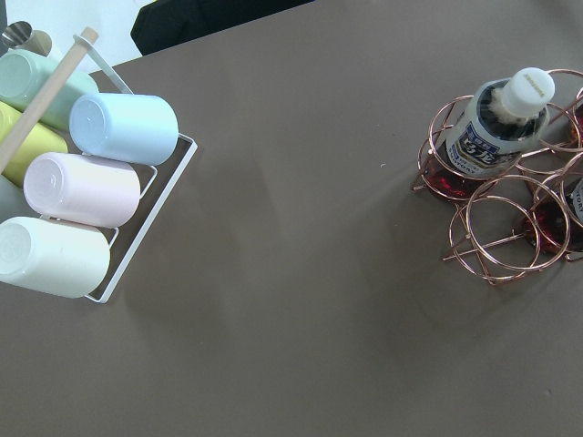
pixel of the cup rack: (151, 218)
